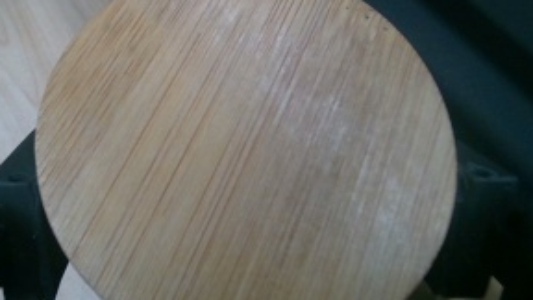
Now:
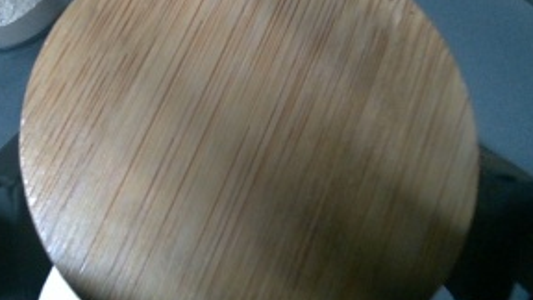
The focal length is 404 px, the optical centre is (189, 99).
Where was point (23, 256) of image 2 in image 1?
on the gripper
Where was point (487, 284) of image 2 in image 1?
on the gripper
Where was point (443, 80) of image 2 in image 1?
moved
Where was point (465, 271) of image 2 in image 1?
on the gripper
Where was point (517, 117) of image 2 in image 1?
out of view
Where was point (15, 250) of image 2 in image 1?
on the gripper
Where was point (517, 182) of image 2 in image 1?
on the gripper
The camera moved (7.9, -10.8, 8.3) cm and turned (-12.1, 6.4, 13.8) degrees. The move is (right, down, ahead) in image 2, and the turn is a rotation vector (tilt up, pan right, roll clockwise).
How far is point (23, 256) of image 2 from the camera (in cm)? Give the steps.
Same point in image 1: it moves with the camera, so can't triangulate
Depth by eye ~ 7.1 cm
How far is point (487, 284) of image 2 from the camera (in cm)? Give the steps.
Same point in image 1: it moves with the camera, so can't triangulate
Depth by eye ~ 7.2 cm
